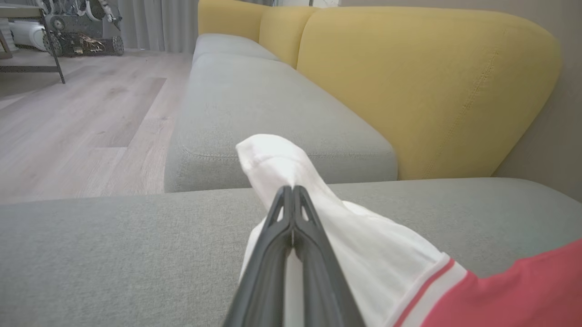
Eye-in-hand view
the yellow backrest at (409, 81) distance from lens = 24 in
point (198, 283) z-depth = 7 in
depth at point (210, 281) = 7 in
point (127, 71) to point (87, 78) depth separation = 11 in
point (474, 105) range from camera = 19 in
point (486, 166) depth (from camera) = 24 in
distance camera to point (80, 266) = 7 in
